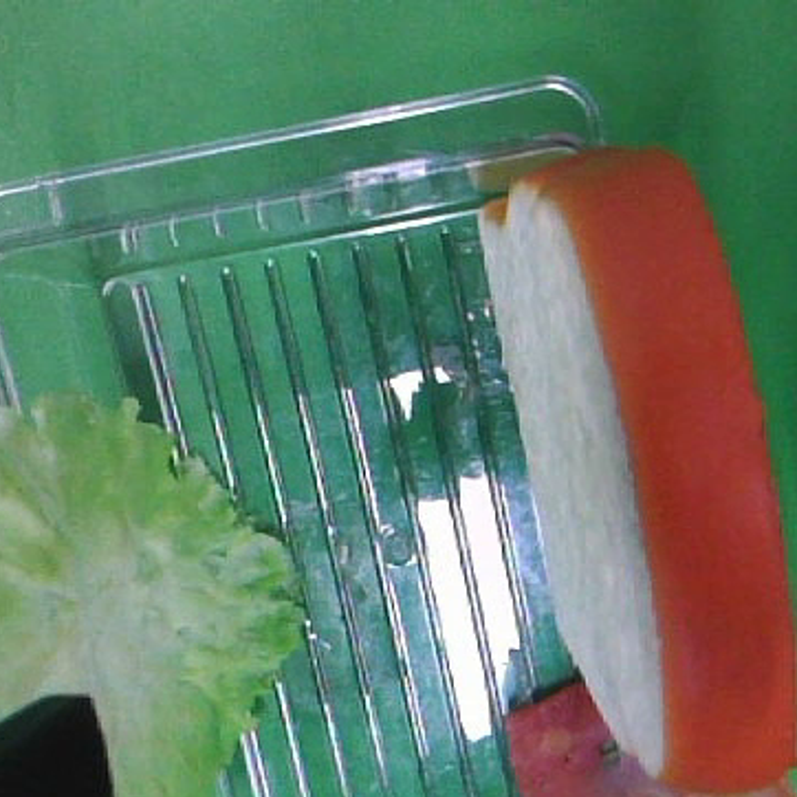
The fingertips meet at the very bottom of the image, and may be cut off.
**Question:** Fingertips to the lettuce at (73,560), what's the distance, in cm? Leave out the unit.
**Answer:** 15.2

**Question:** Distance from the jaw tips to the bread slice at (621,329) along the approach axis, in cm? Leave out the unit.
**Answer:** 3.3

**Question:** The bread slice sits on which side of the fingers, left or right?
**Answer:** right

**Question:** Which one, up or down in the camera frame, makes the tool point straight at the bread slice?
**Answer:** up

